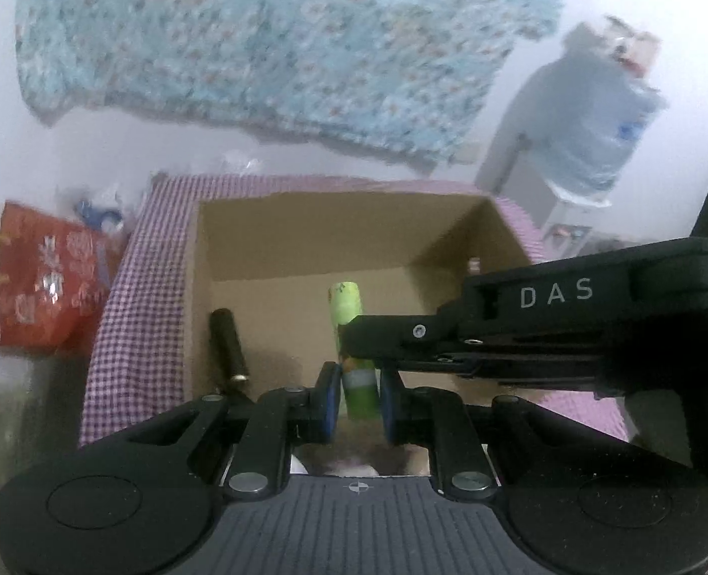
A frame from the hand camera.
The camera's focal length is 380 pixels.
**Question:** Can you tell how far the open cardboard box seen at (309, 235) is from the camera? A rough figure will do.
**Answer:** 37 centimeters

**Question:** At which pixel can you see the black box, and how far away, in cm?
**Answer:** no black box in view

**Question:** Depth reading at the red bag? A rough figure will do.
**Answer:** 55 centimeters

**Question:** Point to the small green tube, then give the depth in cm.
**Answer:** (344, 305), 16 centimeters

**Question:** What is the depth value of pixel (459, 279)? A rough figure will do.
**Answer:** 45 centimeters

